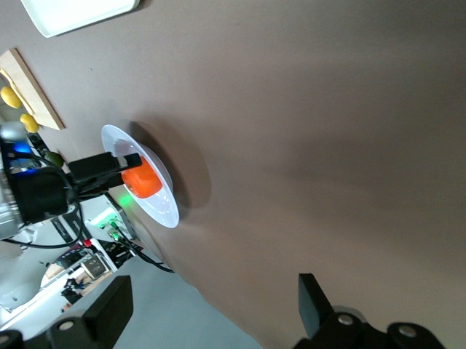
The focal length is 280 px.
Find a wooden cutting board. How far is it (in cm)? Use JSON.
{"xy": [12, 63], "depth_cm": 80.9}
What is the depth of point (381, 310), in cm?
29.5
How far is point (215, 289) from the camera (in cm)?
68.5
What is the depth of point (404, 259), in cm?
23.8
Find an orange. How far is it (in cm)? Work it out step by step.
Location: (141, 179)
Opposite edges: (132, 167), (151, 194)
Span in the image = sqrt((151 - 132)^2 + (194 - 167)^2) = 33 px
Physical span: about 5.8 cm
Depth = focal length * physical span / span in the image = 280 * 5.8 / 33 = 49.2 cm
